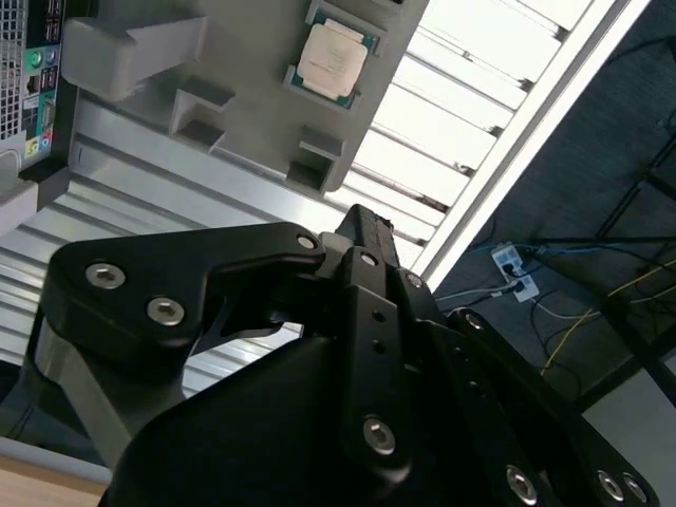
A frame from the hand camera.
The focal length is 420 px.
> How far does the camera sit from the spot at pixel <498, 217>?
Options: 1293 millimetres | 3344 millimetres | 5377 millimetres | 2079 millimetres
1293 millimetres
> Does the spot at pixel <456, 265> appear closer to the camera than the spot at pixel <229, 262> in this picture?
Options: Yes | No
No
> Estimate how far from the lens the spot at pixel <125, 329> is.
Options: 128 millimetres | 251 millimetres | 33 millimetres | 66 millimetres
66 millimetres
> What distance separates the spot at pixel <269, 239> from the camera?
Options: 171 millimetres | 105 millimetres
105 millimetres
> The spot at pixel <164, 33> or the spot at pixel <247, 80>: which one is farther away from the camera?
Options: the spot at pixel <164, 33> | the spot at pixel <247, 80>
the spot at pixel <247, 80>
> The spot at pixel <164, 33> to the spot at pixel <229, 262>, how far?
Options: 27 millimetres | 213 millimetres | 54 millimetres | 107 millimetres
213 millimetres
